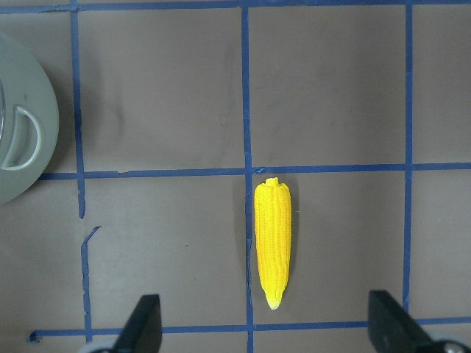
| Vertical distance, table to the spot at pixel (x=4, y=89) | 13.1 cm |
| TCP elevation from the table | 34.1 cm |
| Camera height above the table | 49.7 cm |
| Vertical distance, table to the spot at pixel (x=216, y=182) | 0.0 cm |
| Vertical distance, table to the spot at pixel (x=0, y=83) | 13.4 cm |
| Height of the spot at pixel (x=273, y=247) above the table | 4.3 cm |
